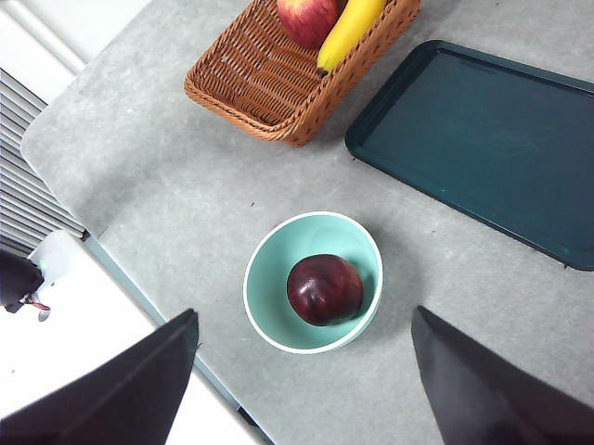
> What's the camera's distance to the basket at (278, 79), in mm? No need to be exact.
531
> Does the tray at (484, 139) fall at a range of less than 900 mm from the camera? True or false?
true
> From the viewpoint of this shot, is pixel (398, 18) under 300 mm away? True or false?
false
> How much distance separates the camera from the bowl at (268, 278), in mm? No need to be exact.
375
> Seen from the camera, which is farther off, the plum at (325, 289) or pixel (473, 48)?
pixel (473, 48)
